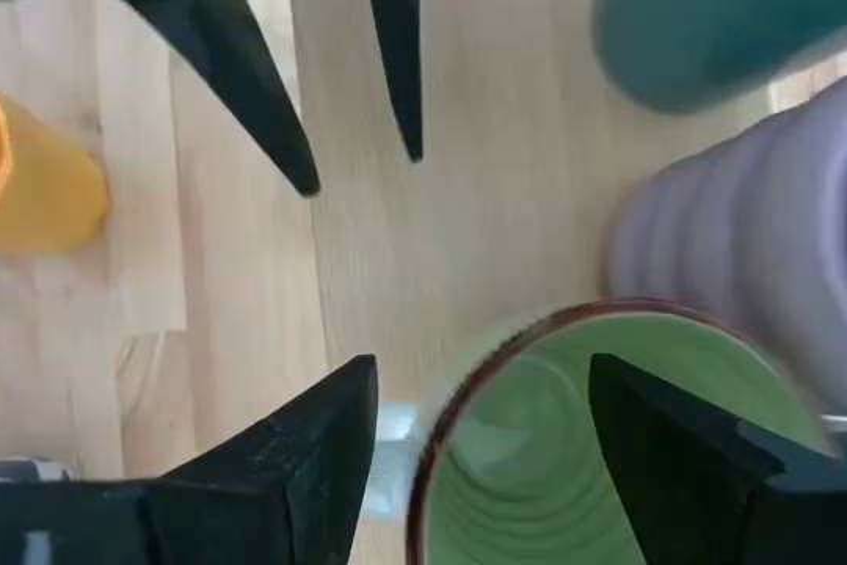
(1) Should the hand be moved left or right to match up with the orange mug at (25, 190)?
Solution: left
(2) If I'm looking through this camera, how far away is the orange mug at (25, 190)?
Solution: ~249 mm
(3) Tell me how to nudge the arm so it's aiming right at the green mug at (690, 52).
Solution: right: 72 mm, then up: 69 mm
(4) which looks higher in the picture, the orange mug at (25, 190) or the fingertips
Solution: the orange mug at (25, 190)
